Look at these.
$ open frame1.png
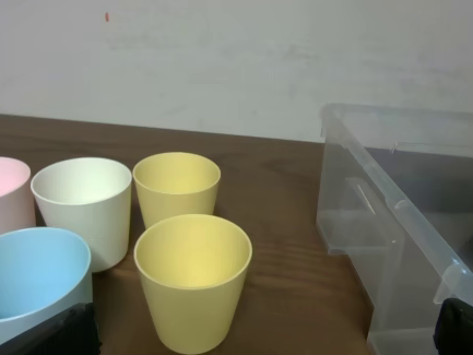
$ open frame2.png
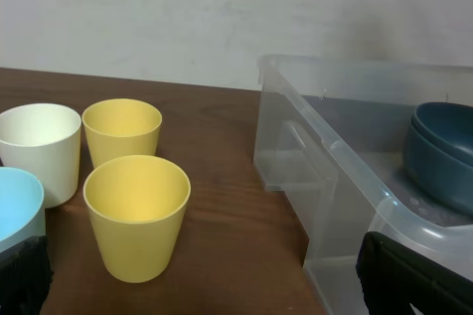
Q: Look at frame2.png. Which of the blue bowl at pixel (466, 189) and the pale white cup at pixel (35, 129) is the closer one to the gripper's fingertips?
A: the pale white cup
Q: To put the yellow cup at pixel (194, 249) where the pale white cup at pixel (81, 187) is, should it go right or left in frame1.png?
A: left
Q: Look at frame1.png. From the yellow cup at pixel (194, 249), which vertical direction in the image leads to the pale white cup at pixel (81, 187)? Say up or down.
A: up
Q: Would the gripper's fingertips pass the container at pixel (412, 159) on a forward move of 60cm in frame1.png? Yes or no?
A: yes
